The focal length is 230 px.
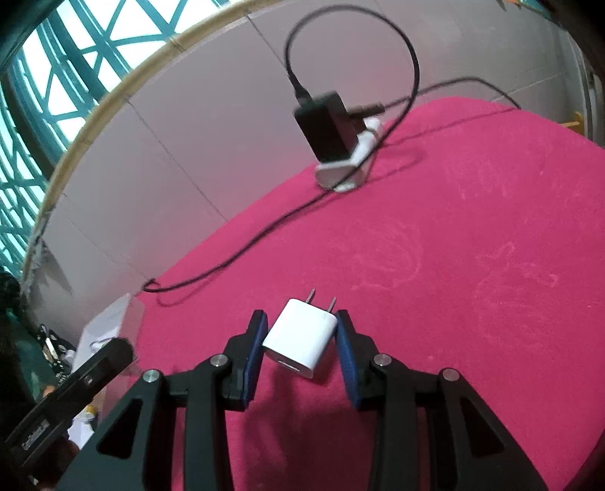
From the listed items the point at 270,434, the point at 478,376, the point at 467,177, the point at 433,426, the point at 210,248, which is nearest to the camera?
the point at 433,426

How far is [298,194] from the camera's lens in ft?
0.923

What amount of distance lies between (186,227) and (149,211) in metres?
0.067

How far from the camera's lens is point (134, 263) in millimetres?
336

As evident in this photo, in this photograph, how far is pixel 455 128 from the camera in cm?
20.7

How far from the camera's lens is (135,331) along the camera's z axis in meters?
0.268

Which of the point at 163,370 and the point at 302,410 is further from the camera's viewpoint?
the point at 163,370

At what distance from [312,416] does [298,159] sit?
1.007ft

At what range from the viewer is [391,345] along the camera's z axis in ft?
0.382

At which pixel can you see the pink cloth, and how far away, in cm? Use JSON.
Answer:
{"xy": [454, 264], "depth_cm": 12.4}

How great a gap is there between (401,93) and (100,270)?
1.996 ft

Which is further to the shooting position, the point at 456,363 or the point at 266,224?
the point at 266,224

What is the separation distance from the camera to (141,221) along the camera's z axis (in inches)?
11.87

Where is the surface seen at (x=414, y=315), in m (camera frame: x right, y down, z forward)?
(0.066, 0.035, 0.120)

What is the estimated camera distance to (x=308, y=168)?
12.61 inches

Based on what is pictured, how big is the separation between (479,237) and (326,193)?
153 mm

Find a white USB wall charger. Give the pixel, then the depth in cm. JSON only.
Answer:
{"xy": [303, 338], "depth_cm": 9.8}

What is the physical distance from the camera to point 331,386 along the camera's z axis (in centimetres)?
11.8

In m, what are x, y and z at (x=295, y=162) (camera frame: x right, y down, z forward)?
(-0.007, -0.133, 0.316)
